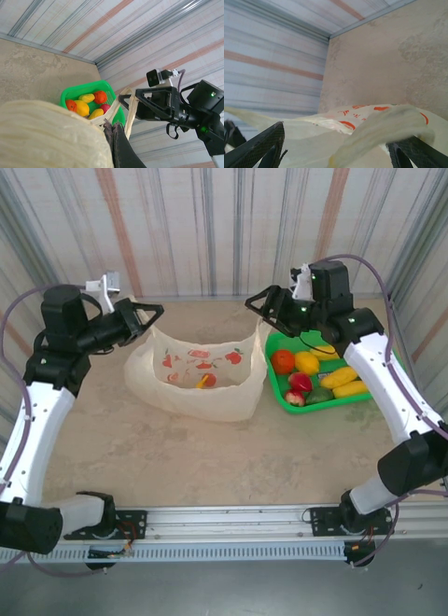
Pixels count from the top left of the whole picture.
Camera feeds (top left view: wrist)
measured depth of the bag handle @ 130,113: 29.4 cm
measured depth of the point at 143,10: 67.1 cm
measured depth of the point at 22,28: 52.0 cm
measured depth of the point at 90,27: 65.8 cm
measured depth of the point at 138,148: 83.4 cm
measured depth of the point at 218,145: 30.3 cm
